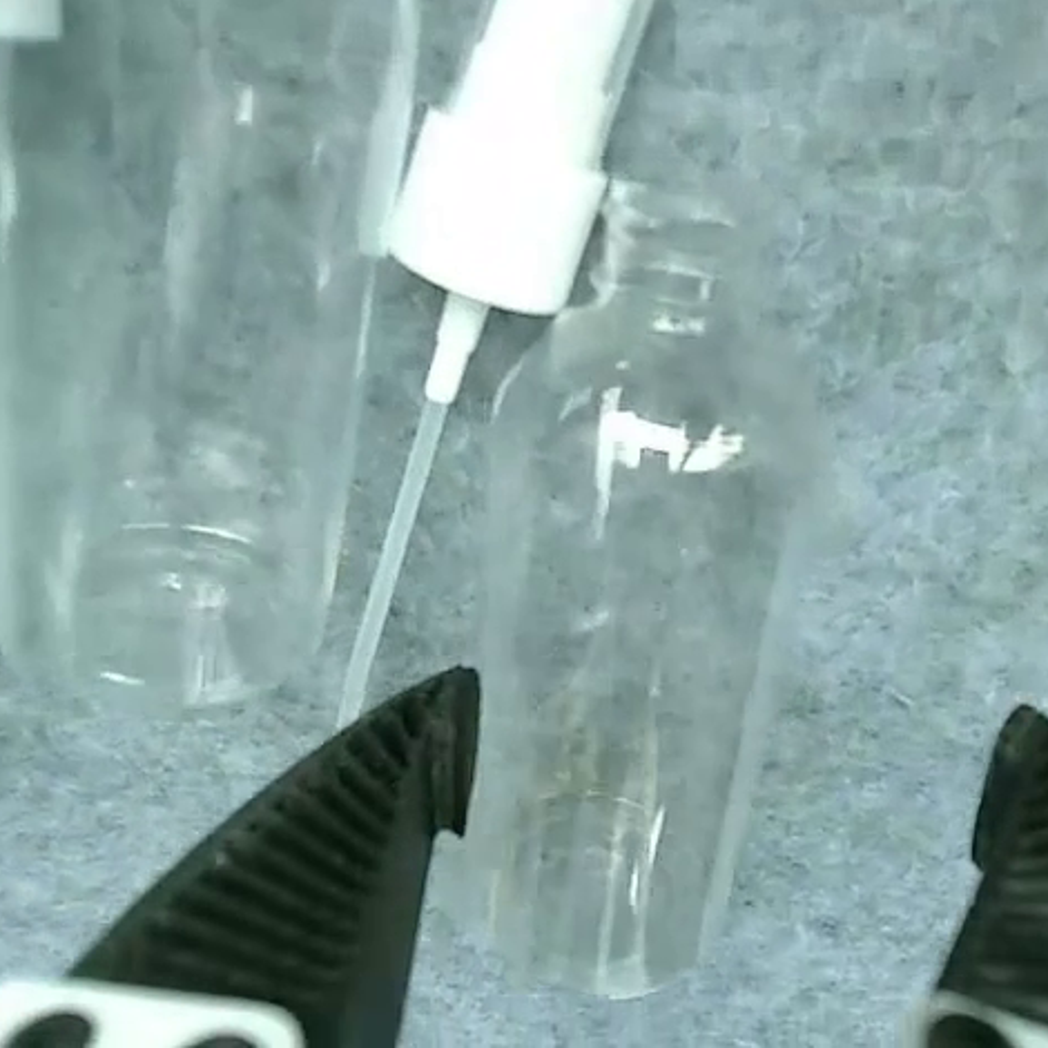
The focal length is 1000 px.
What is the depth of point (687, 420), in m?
0.14
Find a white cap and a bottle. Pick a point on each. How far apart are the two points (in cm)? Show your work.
White cap: pixel (505, 183), depth ≈ 11.0 cm
Bottle: pixel (192, 157), depth ≈ 12.6 cm
Gap across the image ≈ 4.1 cm
Depth gap = 12.6 − 11.0 = 1.6 cm
Straight-line distance = √(gap across the image² + depth gap²) = √(4.1² + 1.6²) = 4.4 cm
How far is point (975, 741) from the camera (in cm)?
16.9
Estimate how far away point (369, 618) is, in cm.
15.7
